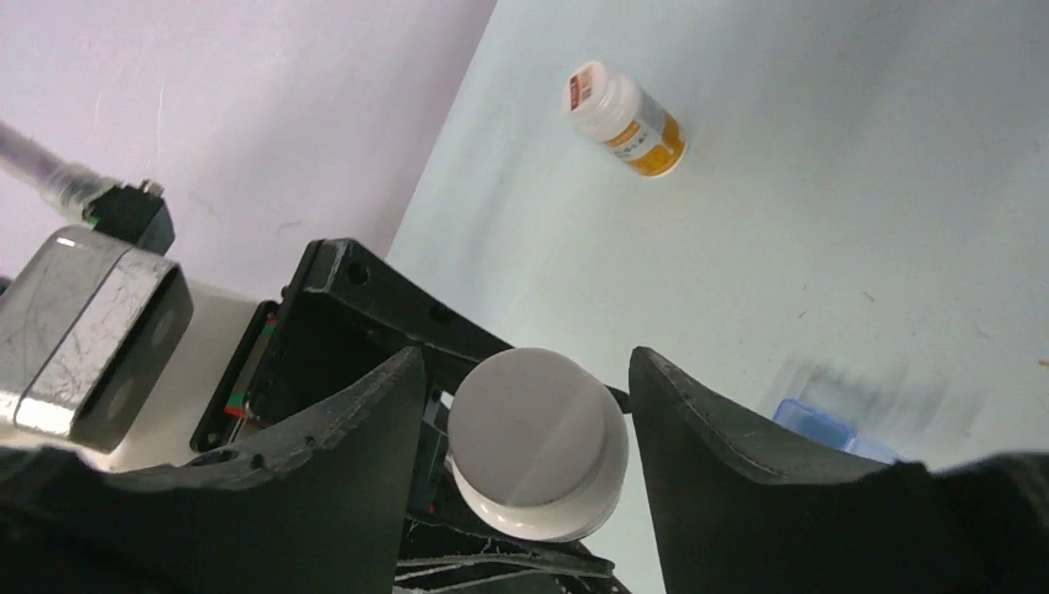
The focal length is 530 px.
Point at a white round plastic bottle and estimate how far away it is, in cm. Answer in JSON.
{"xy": [614, 111], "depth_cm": 36.6}
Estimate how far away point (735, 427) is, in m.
0.089
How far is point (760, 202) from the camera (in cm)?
36.8
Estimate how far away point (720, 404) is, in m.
0.101
